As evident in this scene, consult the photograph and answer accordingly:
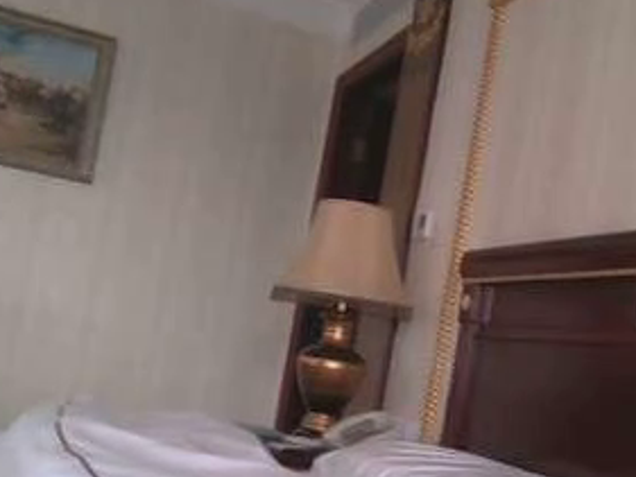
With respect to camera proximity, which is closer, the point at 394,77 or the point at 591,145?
the point at 591,145

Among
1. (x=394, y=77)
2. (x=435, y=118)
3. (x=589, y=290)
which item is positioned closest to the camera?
(x=589, y=290)

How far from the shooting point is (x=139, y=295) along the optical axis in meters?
3.80

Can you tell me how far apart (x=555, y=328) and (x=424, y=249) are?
922mm

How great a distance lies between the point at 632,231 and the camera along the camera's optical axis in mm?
1778

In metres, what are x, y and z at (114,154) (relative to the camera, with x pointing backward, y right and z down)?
(-3.817, -0.821, -0.331)

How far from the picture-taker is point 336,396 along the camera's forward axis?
2.63 meters

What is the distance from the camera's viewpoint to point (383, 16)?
12.021ft

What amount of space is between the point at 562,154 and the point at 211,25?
7.339 feet

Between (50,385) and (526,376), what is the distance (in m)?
2.31

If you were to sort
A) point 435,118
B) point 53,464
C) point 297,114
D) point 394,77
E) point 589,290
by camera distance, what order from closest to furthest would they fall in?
point 53,464 < point 589,290 < point 435,118 < point 394,77 < point 297,114

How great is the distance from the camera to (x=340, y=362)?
2627mm

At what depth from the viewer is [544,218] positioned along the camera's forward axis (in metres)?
2.12

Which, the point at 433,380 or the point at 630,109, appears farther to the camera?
the point at 433,380

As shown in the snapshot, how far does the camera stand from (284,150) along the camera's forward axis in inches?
158.71

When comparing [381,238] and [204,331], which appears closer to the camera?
[381,238]

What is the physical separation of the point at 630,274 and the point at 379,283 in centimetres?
104.5

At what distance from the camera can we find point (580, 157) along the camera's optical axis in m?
2.04

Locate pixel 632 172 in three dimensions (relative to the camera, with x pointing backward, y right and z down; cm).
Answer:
(-182.6, 66.1, -13.9)

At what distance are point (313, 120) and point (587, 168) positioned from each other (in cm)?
221.4

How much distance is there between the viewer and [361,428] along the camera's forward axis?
2350 mm

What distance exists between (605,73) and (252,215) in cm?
218.6

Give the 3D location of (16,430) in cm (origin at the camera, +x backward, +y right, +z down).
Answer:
(-160.1, -52.6, 34.2)
